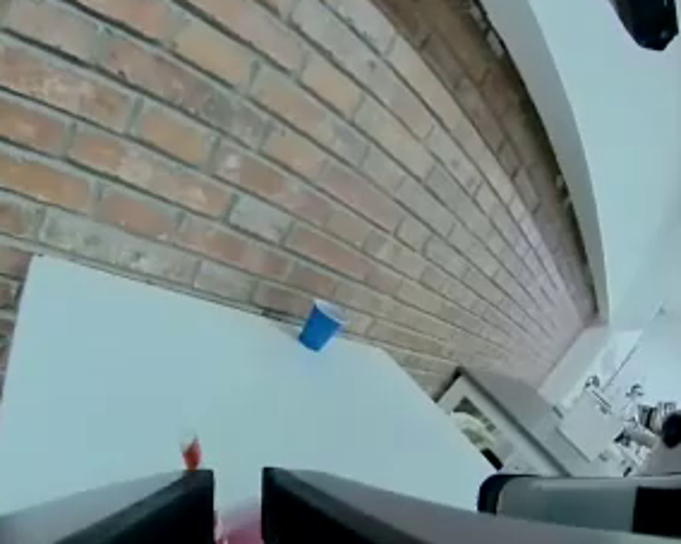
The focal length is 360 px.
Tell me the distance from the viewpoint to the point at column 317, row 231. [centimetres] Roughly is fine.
68 centimetres

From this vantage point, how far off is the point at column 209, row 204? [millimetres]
523 millimetres

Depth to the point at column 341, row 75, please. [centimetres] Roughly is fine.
56 centimetres

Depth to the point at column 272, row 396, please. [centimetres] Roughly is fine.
47 centimetres

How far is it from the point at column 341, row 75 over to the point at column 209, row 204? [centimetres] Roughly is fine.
30 centimetres

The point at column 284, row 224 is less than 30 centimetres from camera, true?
no

